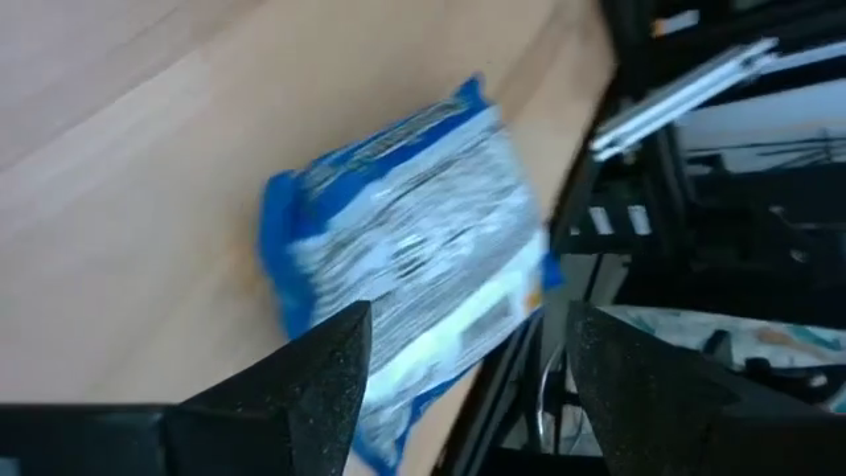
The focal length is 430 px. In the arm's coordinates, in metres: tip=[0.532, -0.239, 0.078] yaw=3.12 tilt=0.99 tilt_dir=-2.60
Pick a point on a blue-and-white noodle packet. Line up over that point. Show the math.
Blue-and-white noodle packet: at (403, 251)
Where the gripper would land: (389, 313)
Gap right in the picture ≈ 0.006 m
Gap up in the picture ≈ 0.019 m
Picture right, in the arm's axes = (cos(yaw), sin(yaw)) = (cos(3.12), sin(3.12)) = (-1.000, 0.022)
Picture up, in the arm's axes = (-sin(yaw), cos(yaw)) = (-0.022, -1.000)
Move = gap right · picture right + gap up · picture up = 0.006 · (-1.000, 0.022) + 0.019 · (-0.022, -1.000) = (-0.006, -0.019) m
Target = tip + move = (0.532, -0.239) + (-0.006, -0.019) = (0.526, -0.258) m
Distance to move = √((-0.006)² + (-0.019)²) = 0.01992 m
Lined up already (within 0.02 m)? 0.01992 < 0.02, so yes
